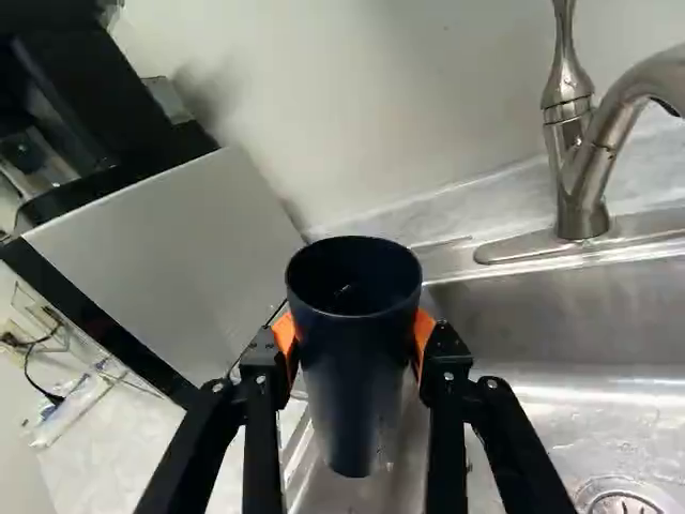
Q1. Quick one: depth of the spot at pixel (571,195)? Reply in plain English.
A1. The distance between the lens and the spot at pixel (571,195) is 28.8cm.

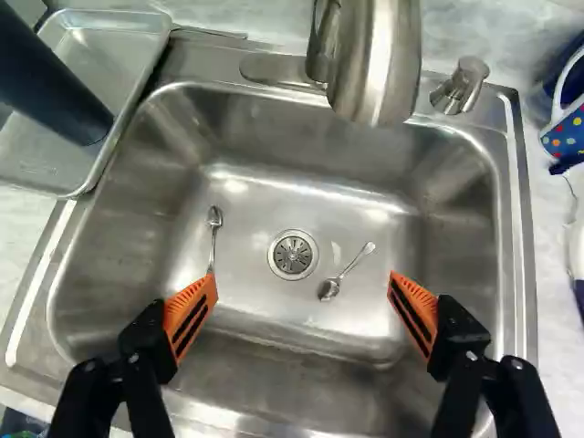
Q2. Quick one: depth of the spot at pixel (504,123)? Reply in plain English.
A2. The distance between the lens and the spot at pixel (504,123) is 32.4cm.

